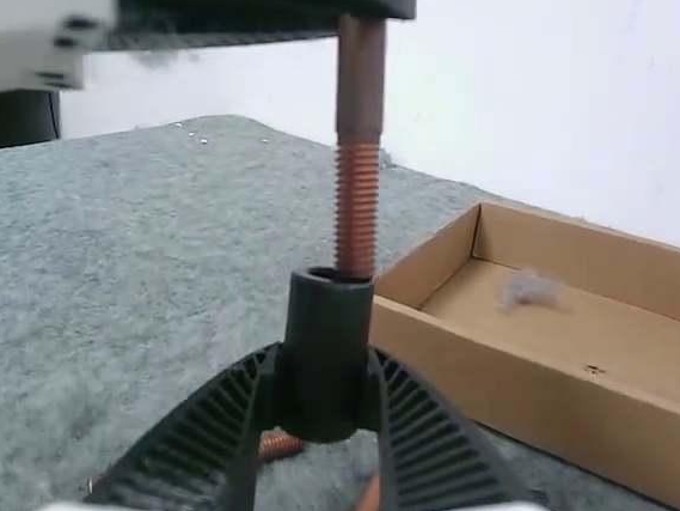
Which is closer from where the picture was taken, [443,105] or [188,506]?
[188,506]

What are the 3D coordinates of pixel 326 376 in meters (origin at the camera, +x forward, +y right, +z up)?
(0.111, -0.003, -0.025)

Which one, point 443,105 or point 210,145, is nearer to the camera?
point 443,105

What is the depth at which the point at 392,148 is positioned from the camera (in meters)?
0.532

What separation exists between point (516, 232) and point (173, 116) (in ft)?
1.943

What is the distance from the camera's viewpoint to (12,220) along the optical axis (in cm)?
37.9

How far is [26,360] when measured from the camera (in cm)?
25.0

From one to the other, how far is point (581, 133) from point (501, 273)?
0.490 ft

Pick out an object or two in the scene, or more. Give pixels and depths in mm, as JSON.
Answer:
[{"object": "black sleeve", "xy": [328, 348], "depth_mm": 110}]

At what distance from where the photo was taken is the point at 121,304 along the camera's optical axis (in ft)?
0.962

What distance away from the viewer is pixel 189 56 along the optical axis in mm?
702

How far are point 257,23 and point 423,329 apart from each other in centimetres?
14.4

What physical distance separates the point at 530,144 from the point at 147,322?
32.4 centimetres

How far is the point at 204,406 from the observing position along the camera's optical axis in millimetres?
96

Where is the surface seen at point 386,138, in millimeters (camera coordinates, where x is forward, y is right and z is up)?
(533, 46, 117)

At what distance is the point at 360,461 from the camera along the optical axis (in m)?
0.208

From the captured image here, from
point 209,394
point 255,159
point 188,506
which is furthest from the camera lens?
point 255,159

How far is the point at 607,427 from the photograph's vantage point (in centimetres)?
18.6
